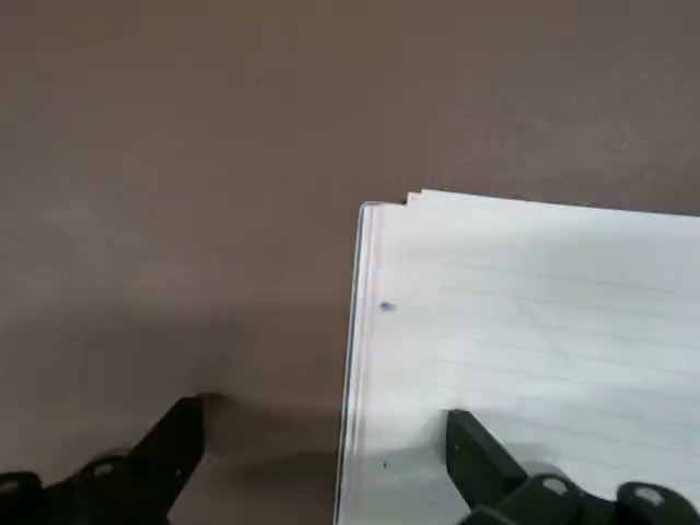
How far away from the viewer does pixel (259, 240) sit? No need to be exact.
=> 15 centimeters
Does pixel (236, 113) lie beyond 8 centimeters of the camera?
=> yes
Does the gap between the lens and pixel (543, 80) exceed 8 centimeters?
=> yes
In terms of distance from the camera, does pixel (619, 279) exceed pixel (44, 357)?
=> no
Give me the range from the camera to pixel (77, 308). No need to be exact.
=> 16 centimeters
What's the camera's distance to pixel (614, 115)? No need to be exact.
=> 14 centimeters
How much is the distance from pixel (259, 240) to pixel (619, 279)? No need to be exact.
=> 12 centimeters
